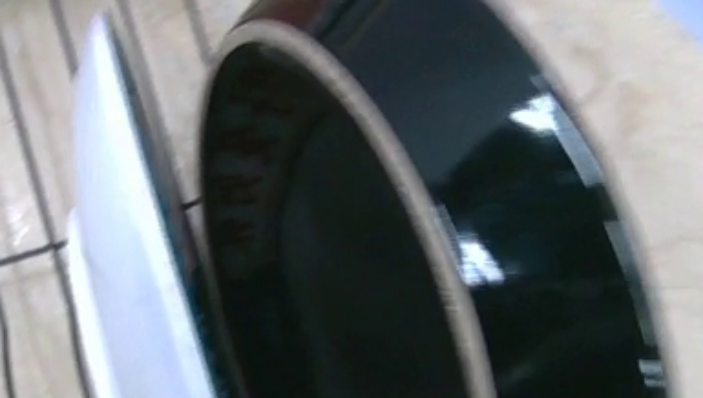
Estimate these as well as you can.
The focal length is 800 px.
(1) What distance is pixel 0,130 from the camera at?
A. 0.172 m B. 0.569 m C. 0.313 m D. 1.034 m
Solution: C. 0.313 m
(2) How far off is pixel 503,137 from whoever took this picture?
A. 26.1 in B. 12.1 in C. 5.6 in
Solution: C. 5.6 in
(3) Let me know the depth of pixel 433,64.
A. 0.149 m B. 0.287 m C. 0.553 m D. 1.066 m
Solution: A. 0.149 m
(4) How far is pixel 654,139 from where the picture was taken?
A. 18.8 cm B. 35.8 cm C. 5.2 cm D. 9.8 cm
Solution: B. 35.8 cm
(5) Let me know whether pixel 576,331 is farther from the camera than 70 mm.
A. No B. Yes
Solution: B. Yes
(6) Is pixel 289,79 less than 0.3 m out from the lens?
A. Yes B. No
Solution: A. Yes
